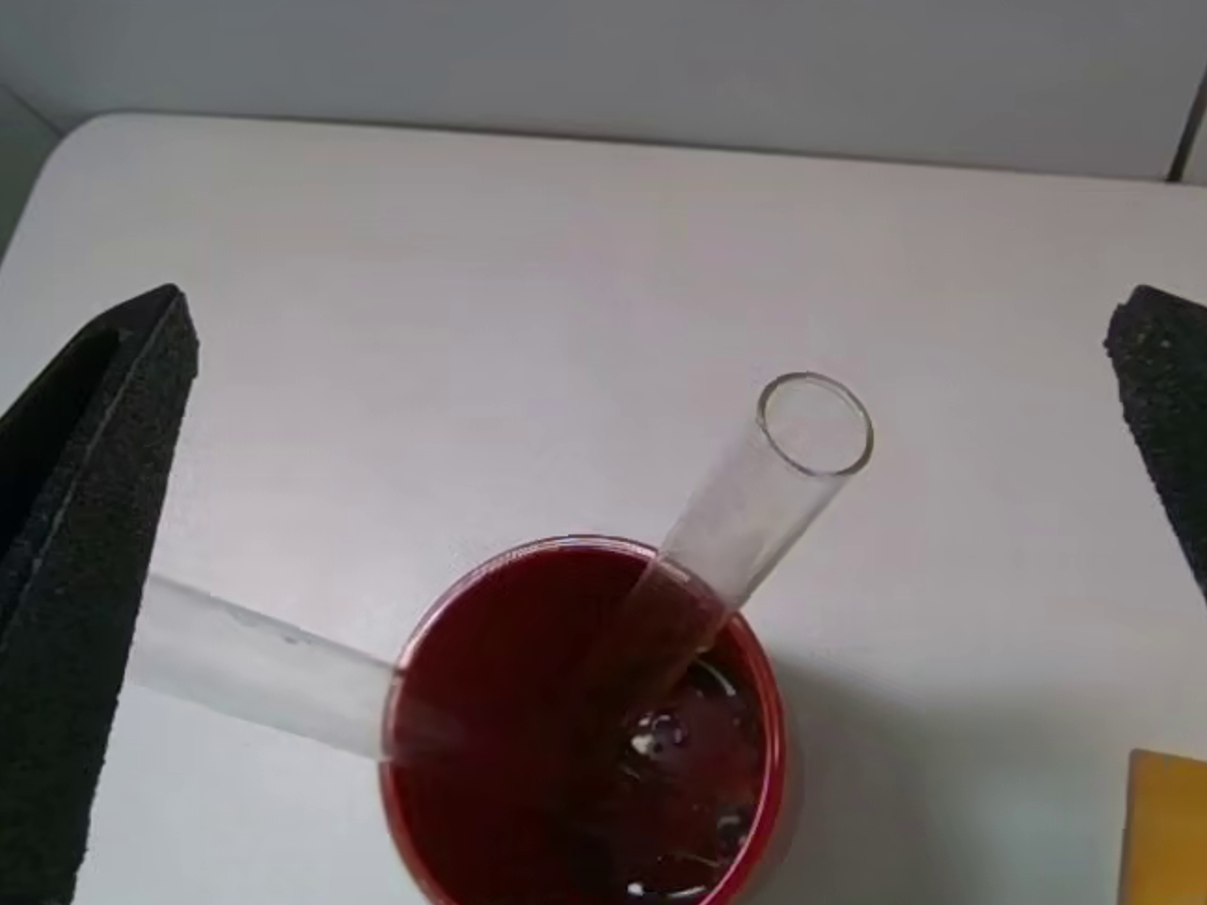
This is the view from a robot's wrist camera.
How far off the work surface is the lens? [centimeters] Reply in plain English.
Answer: It's 33.2 cm up.
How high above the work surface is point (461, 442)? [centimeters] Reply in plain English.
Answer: Its height is 0.0 cm.
